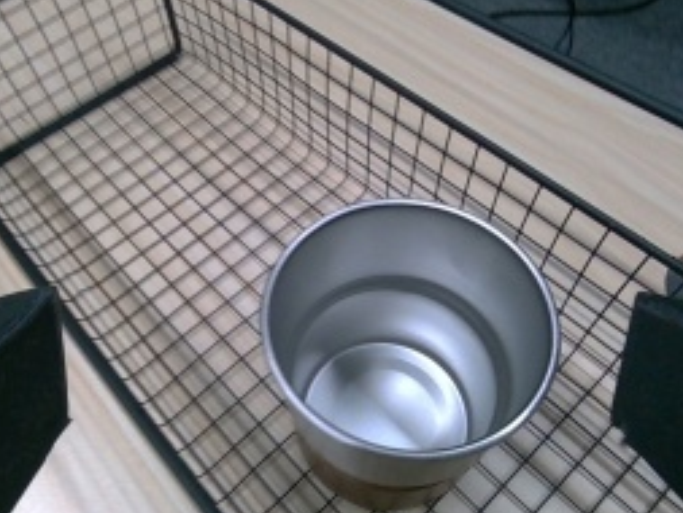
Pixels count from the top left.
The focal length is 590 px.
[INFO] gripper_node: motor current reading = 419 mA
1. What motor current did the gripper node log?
The gripper node logged a motor current of 419 mA.
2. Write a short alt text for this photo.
An empty metal cup sits in a wire basket on a light wood-grain surface, with dark gripper fingers at either side.
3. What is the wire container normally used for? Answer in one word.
Storage
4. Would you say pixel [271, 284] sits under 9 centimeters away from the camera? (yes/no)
no
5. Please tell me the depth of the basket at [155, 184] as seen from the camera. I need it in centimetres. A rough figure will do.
30
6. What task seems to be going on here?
A gripper seems to be picking up a metal cup from a basket or placing it there.
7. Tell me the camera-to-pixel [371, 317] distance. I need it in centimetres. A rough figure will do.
22
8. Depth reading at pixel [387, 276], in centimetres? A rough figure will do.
21
